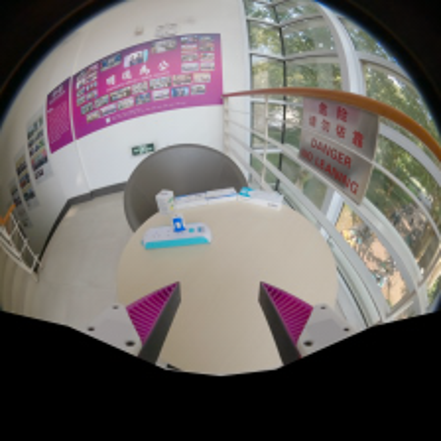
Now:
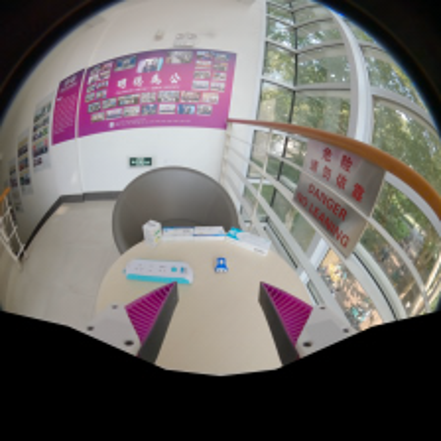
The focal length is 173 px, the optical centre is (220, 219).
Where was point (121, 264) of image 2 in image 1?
[138, 237]
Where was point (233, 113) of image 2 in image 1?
[227, 88]
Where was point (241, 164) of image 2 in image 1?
[243, 134]
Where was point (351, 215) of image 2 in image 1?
[355, 161]
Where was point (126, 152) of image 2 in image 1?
[127, 143]
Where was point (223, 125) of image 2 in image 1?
[219, 100]
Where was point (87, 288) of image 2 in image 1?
[107, 280]
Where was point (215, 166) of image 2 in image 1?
[218, 141]
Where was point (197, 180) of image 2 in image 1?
[202, 153]
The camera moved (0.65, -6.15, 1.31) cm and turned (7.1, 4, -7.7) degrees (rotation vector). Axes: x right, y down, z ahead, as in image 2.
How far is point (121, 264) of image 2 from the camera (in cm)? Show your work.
In image 1: (138, 237)
Lens distortion: too large to triangulate
Estimated depth ≈ 44.6 cm
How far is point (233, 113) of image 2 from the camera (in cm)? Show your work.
In image 1: (227, 88)
Lens distortion: too large to triangulate
Estimated depth ≈ 195.0 cm
